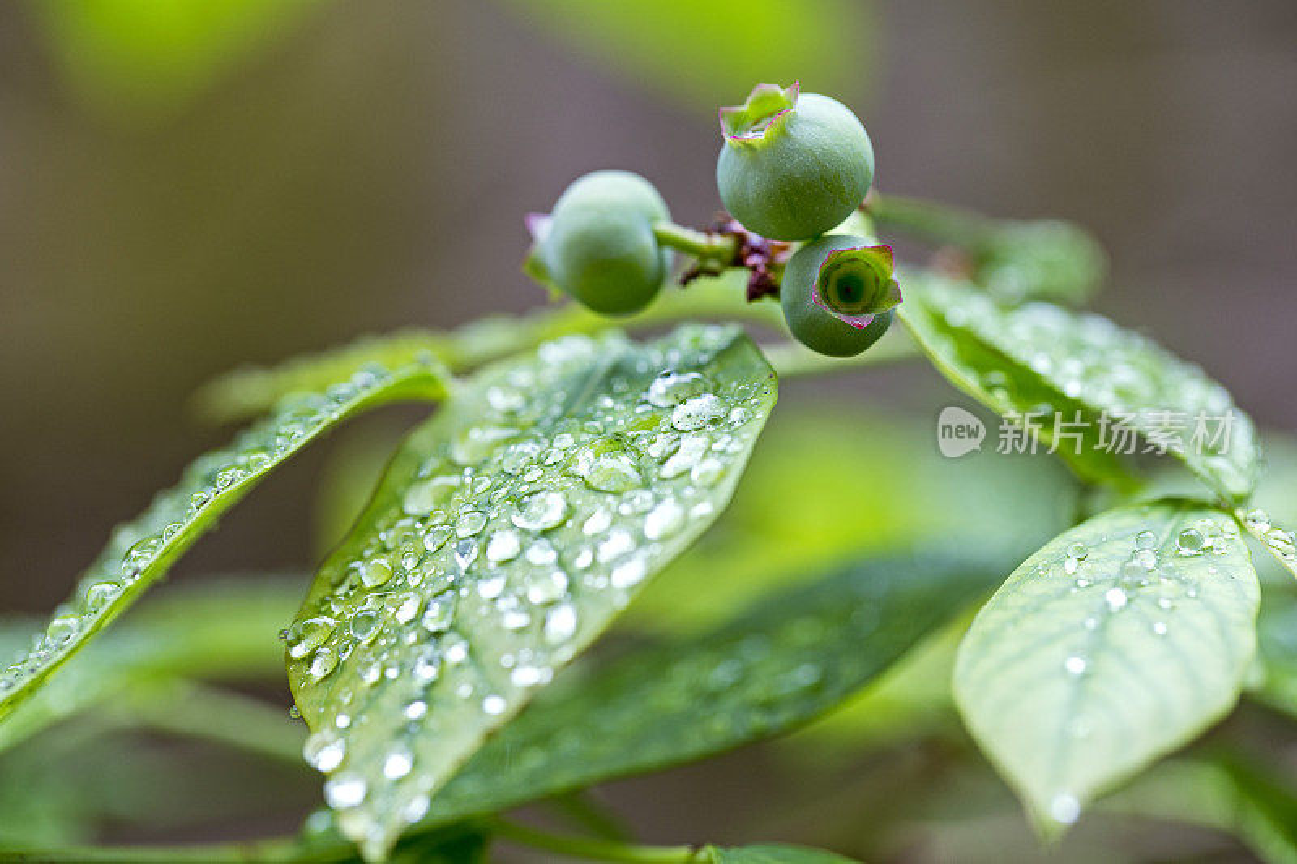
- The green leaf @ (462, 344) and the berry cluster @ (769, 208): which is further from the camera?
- the green leaf
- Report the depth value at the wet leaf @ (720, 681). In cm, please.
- approximately 13.1 cm
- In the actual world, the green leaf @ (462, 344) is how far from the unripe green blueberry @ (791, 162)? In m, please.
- approximately 0.045 m
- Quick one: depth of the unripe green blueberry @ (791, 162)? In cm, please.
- approximately 10.2 cm
